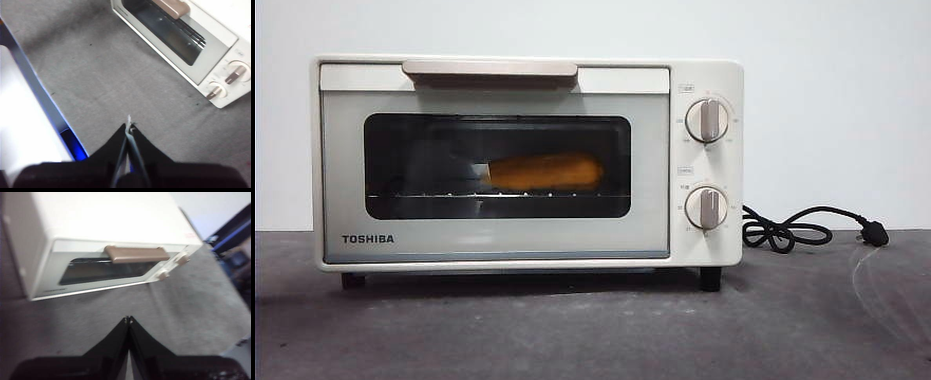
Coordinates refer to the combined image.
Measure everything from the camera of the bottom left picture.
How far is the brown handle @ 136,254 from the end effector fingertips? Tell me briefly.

The separation between the fingertips and the brown handle @ 136,254 measures 17.4 centimeters.

